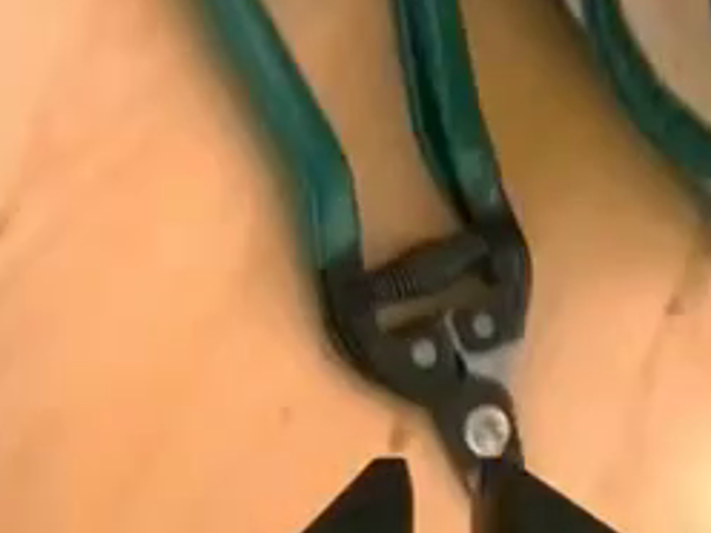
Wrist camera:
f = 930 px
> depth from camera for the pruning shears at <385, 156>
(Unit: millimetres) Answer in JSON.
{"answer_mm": 196}
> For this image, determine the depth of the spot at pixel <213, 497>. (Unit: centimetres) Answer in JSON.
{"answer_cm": 17.5}
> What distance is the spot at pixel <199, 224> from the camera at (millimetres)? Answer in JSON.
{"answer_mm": 179}
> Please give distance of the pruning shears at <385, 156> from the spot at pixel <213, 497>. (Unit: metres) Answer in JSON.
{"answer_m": 0.078}
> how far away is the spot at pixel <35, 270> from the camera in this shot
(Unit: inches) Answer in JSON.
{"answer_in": 6.6}
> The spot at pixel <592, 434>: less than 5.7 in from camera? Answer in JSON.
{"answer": false}
